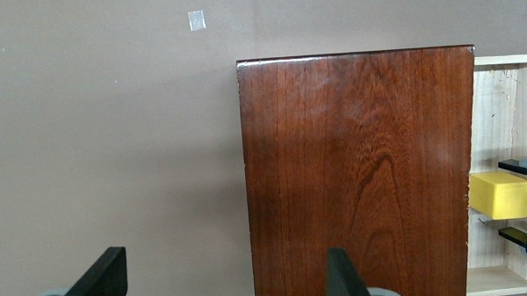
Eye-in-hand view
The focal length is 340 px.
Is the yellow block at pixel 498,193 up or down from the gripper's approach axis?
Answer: Move down.
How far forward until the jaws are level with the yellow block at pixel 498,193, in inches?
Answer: About 10.7 in along the axis.
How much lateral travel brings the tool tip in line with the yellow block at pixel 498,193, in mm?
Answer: From here, 335 mm to the right.
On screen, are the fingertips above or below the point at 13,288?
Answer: The fingertips appear above the point at 13,288 in the photo.
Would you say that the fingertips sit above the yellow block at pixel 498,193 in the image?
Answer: No.
